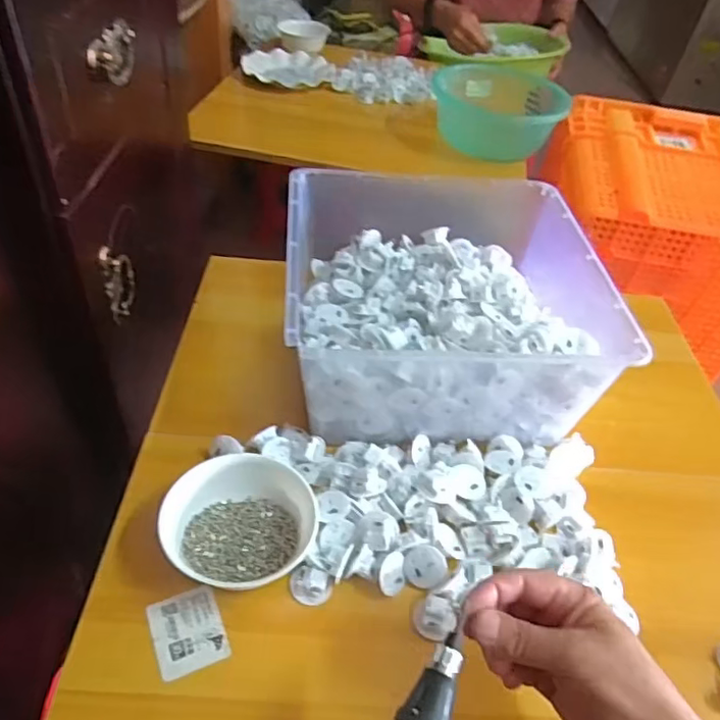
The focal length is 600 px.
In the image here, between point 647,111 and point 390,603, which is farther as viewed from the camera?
point 647,111

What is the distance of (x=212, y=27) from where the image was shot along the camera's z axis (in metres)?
1.41

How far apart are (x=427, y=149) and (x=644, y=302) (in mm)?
498

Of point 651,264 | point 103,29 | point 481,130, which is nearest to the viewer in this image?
point 103,29

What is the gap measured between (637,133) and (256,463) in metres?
0.86

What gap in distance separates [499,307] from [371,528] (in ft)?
0.85

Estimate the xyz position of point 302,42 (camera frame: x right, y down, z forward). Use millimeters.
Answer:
(-117, -645, 1234)

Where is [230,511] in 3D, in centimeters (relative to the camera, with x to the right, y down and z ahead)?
(-10.9, 12.8, 49.8)

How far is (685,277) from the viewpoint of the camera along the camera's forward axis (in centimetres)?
92.9

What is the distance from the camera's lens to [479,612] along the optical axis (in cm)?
36.0

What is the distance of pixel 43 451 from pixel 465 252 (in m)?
0.49

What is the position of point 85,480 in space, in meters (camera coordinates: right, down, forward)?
(-0.298, 0.132, 0.641)

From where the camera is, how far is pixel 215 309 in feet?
3.68

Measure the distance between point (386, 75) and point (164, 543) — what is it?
1019mm

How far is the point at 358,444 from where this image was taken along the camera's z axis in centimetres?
54.3

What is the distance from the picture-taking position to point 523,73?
1103 millimetres

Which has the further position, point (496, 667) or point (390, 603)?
point (390, 603)

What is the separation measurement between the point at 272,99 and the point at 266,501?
2.727ft

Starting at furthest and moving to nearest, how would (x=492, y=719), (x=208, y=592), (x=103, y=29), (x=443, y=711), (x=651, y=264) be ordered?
(x=651, y=264) > (x=103, y=29) > (x=208, y=592) > (x=492, y=719) > (x=443, y=711)

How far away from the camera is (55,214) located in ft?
1.62

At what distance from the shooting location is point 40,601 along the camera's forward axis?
1.933 feet

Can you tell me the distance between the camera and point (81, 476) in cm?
63.5

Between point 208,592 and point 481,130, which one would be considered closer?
point 208,592
